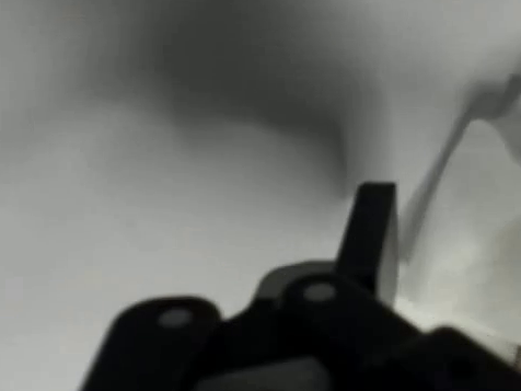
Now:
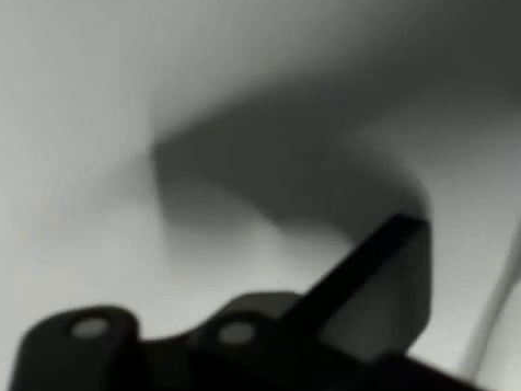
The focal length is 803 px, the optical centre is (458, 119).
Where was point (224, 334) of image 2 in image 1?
on the gripper
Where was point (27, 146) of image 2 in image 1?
out of view
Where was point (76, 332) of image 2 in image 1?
on the gripper
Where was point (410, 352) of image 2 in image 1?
on the gripper
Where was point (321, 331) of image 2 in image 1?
on the gripper
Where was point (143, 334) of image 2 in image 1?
on the gripper
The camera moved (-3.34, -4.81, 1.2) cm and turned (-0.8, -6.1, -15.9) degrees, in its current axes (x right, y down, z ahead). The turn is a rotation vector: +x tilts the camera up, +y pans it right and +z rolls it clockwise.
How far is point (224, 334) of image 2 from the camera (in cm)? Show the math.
Same point in image 1: it moves with the camera, so can't triangulate
Depth ≈ 11.1 cm
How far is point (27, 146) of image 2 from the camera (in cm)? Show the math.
Same point in image 1: out of view, so can't triangulate
Depth ≈ 13.3 cm
